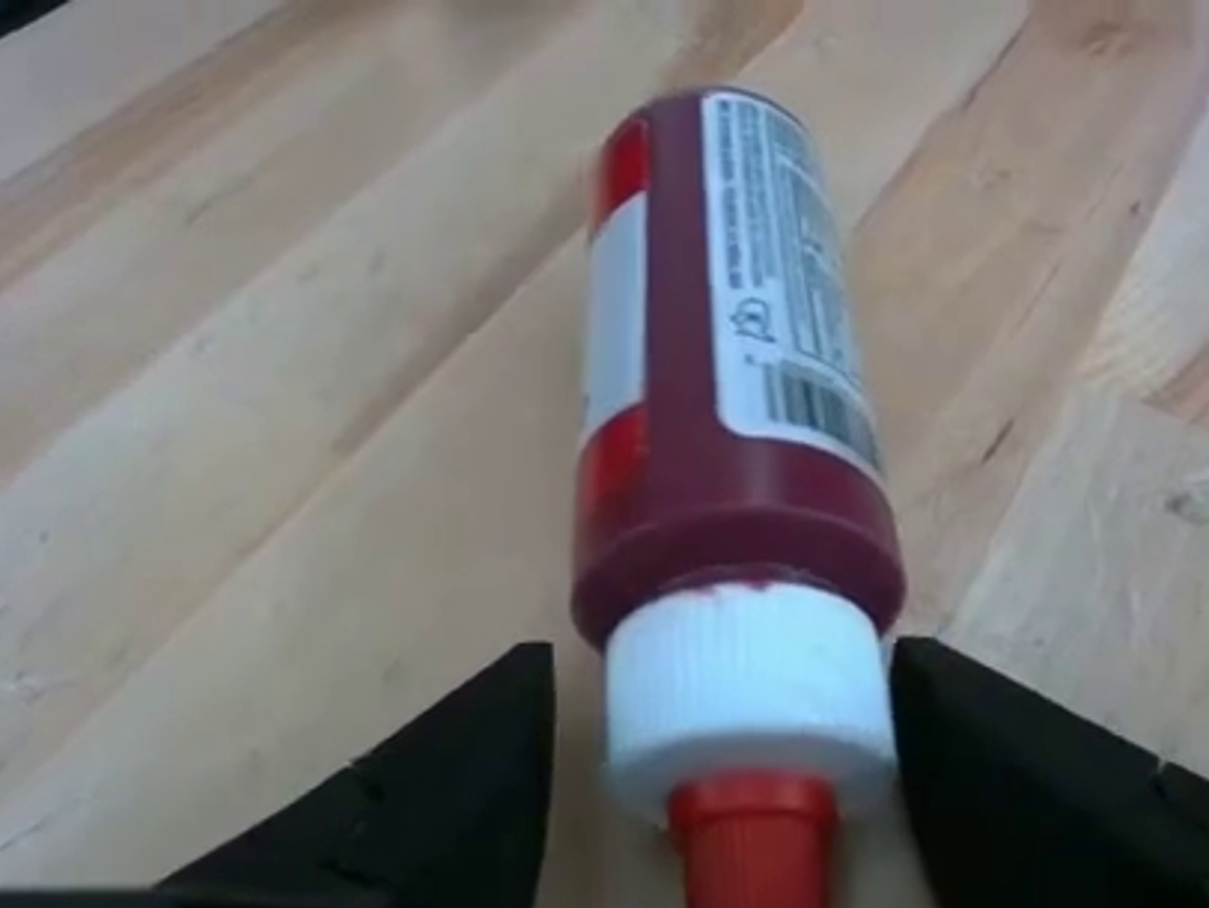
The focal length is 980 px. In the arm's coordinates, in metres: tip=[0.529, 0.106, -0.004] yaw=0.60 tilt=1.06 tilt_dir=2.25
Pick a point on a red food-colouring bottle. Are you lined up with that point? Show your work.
Red food-colouring bottle: at (734, 540)
Where the gripper would land, going straight down: (751, 704)
Offset right in the picture ≈ 0.000 m
Offset up in the picture ≈ 0.000 m
Picture right, in the arm's axes = (cos(yaw), sin(yaw)) = (cos(0.60), sin(0.60)) = (0.825, 0.565)
Picture up, in the arm's axes = (-sin(yaw), cos(yaw)) = (-0.565, 0.825)
Move = offset right × picture right + offset up × picture up = 0.000 × (0.825, 0.565) + 0.000 × (-0.565, 0.825) = (0.000, 0.000) m
Target = tip + move = (0.529, 0.106) + (0.000, 0.000) = (0.529, 0.106) m
Length of the move = √(0.000² + 0.000²) = 0.000 m
Lined up (within 0.02 m)? 0.000 < 0.02, so yes
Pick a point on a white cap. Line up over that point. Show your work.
White cap: at (748, 686)
Where the gripper would land, going straight down: (751, 704)
Offset right in the picture ≈ 0.000 m
Offset up in the picture ≈ -0.014 m
Picture right, in the arm's axes = (cos(yaw), sin(yaw)) = (cos(0.60), sin(0.60)) = (0.825, 0.565)
Picture up, in the arm's axes = (-sin(yaw), cos(yaw)) = (-0.565, 0.825)
Move = offset right × picture right + offset up × picture up = 0.000 × (0.825, 0.565) + (-0.014) × (-0.565, 0.825) = (0.008, -0.012) m
Target = tip + move = (0.529, 0.106) + (0.008, -0.012) = (0.537, 0.094) m
Length of the move = √(0.008² + (-0.012)²) = 0.014 m
Lined up before moving (within 0.02 m)? 0.014 < 0.02, so yes
